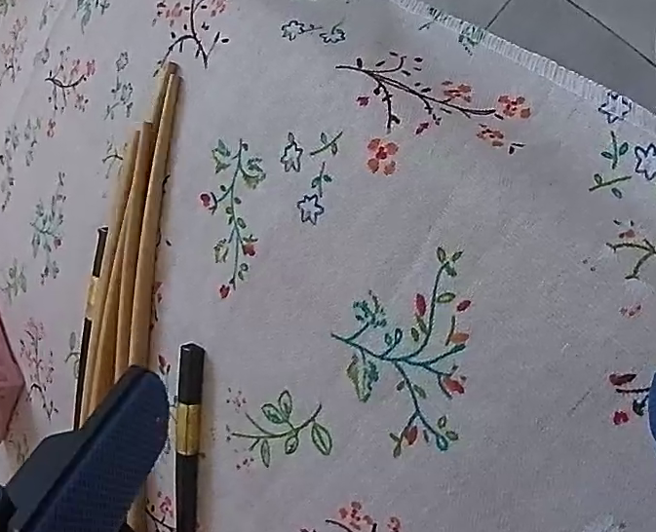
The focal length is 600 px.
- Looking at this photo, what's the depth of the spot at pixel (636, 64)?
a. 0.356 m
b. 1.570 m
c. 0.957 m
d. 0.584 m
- a
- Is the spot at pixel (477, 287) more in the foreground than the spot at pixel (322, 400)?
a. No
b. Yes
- b
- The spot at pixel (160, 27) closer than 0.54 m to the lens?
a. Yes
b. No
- a
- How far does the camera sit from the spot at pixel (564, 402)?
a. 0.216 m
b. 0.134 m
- b
